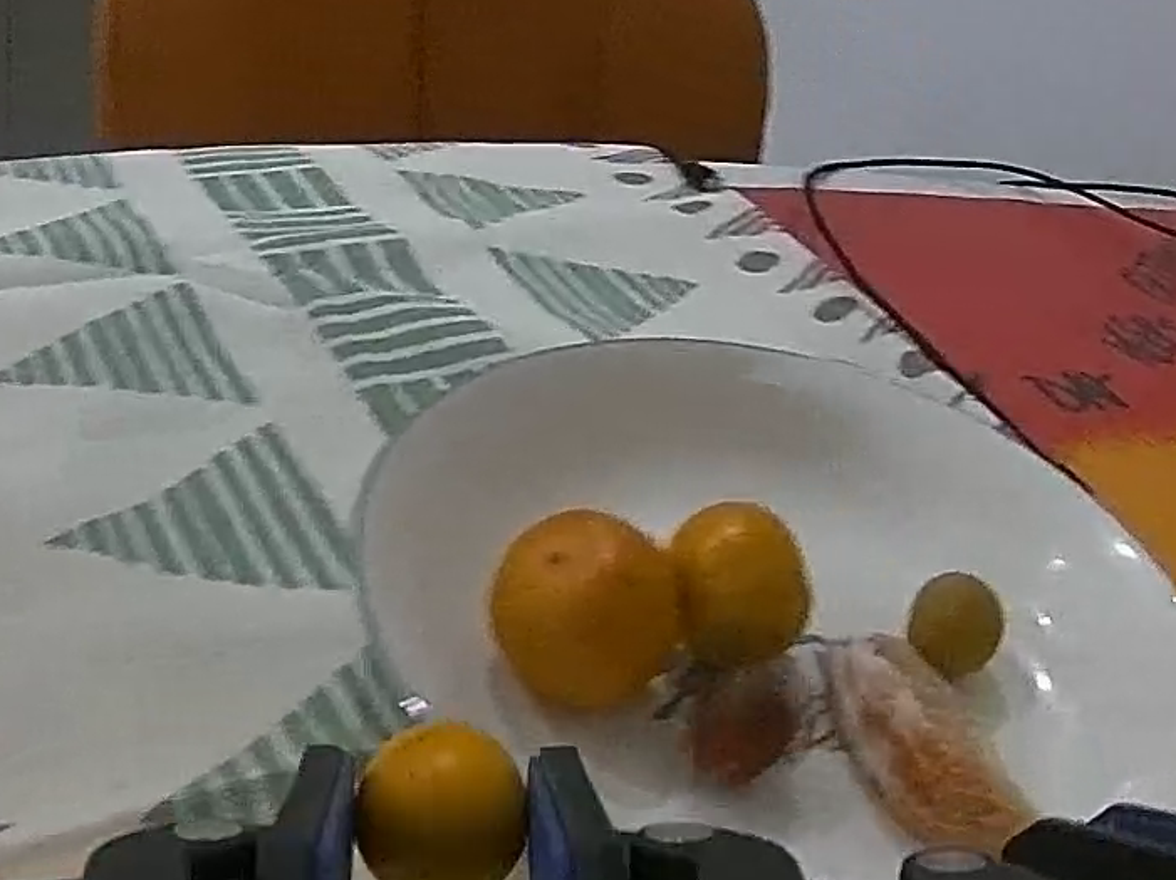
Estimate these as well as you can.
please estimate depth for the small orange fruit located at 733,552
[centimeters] Approx. 27.2 centimeters.
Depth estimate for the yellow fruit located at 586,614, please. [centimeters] Approx. 25.7 centimeters.
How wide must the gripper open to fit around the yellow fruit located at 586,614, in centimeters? Approx. 4.1 centimeters.
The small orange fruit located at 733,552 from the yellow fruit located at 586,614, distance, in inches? Approx. 1.6 inches.
